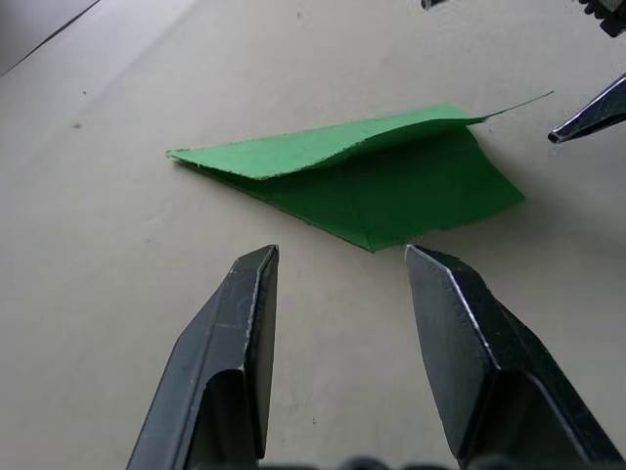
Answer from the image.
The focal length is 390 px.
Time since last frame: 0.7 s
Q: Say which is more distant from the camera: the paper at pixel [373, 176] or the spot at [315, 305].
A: The paper at pixel [373, 176]
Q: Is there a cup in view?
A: No, there isn't.
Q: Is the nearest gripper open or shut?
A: The nearest gripper is open.
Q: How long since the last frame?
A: It has been 0.7 s since the last frame.
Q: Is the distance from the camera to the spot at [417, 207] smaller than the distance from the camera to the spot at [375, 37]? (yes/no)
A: Yes
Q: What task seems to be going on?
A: A gripper seems to be about to pick up or fold a piece of green paper.
